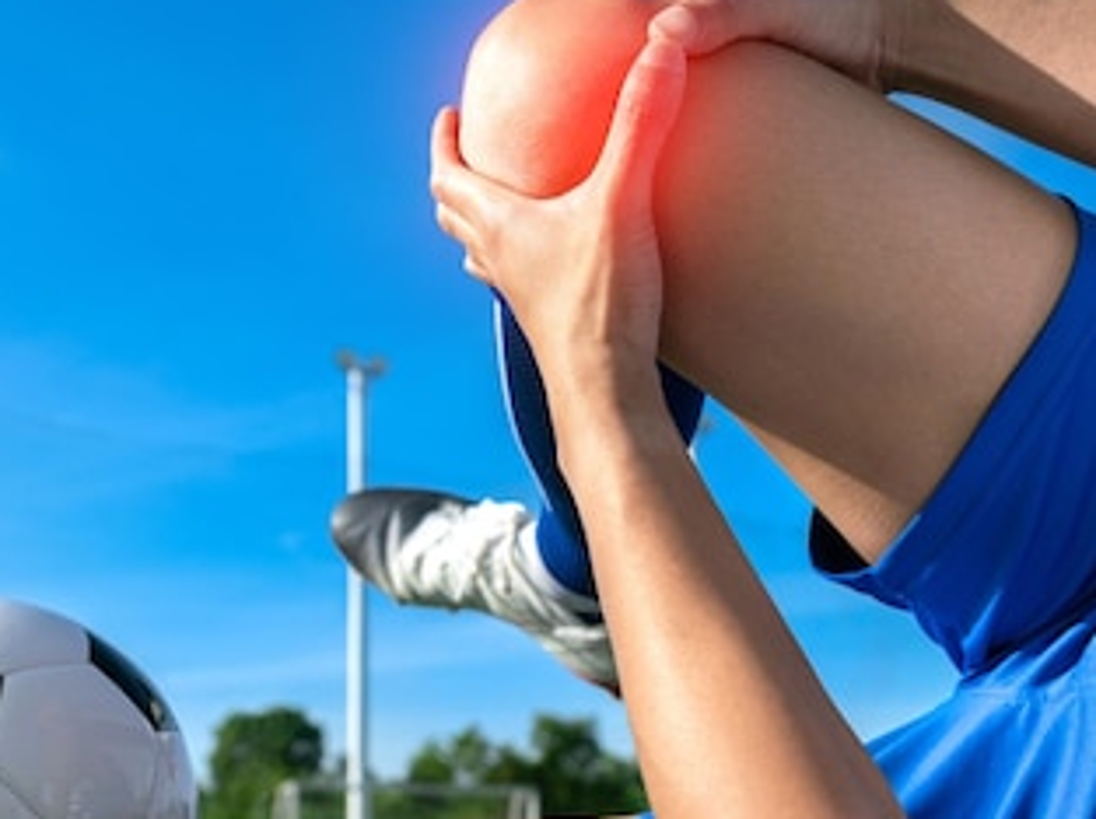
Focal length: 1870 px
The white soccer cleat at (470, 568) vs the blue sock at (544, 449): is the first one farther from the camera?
yep
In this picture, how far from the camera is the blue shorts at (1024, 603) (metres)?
roughly 0.726 m
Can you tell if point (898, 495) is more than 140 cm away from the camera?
nope
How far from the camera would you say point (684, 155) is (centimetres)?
roughly 65.0 cm
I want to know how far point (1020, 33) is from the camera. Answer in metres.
roughly 0.717 m
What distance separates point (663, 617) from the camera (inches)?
roughly 22.8 in
